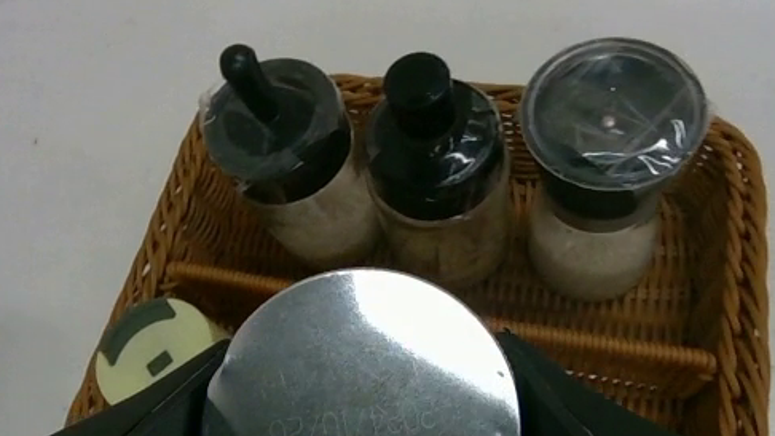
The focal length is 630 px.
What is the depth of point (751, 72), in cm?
38.0
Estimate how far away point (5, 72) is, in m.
0.483
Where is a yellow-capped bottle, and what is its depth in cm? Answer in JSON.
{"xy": [157, 348], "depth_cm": 23.5}
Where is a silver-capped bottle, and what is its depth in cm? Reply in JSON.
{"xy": [362, 428], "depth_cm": 11.0}
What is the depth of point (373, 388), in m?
0.112
